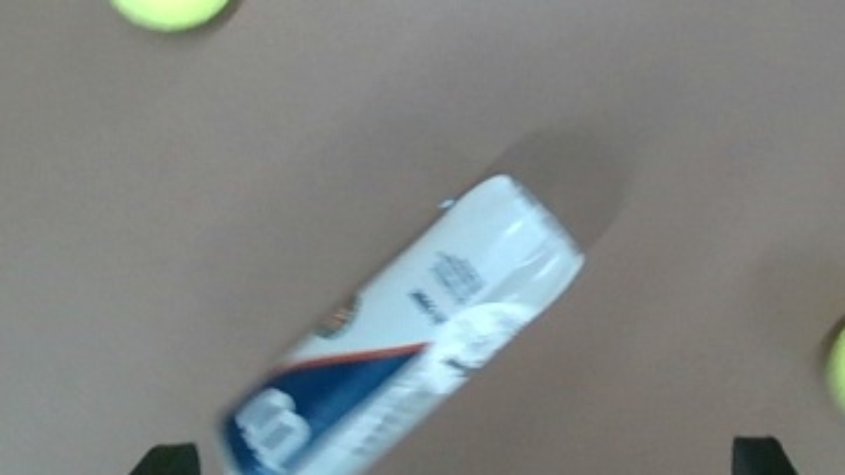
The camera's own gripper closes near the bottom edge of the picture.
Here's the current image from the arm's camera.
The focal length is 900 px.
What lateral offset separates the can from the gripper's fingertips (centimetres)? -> My estimate is 6.0 cm to the left.
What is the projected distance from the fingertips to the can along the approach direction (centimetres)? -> It's 29.4 cm.
